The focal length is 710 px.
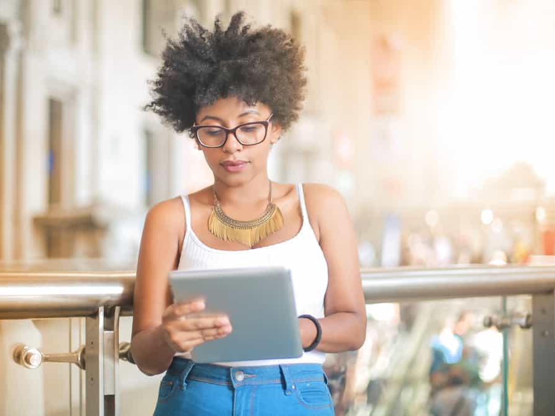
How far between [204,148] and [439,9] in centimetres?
1966

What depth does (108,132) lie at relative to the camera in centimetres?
912

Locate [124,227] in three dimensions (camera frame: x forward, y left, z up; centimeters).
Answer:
(808, 175, -23)

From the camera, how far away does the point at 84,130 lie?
344 inches

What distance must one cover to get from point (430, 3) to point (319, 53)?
5.27 meters

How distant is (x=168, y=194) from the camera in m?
10.5

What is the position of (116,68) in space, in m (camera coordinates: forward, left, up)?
(9.29, 2.12, 1.84)

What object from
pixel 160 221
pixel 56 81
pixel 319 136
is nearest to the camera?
pixel 160 221

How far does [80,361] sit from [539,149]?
58.7ft

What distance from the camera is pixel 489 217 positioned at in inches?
633

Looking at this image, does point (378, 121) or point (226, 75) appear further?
point (378, 121)

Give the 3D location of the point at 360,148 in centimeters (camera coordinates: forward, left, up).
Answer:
(1744, -204, 147)

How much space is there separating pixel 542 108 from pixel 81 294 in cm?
1848

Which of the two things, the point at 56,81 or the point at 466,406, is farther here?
the point at 56,81

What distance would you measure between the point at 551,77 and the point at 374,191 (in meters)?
5.58

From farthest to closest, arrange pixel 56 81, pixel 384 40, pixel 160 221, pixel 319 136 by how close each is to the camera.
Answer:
pixel 384 40
pixel 319 136
pixel 56 81
pixel 160 221

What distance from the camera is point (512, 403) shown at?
2181 mm

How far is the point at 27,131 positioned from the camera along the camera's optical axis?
794cm

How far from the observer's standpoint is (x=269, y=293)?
122cm

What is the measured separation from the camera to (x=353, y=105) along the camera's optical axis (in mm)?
17176

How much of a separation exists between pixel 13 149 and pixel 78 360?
6.89m

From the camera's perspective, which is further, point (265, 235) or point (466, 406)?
point (466, 406)

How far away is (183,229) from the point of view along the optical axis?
62.7 inches
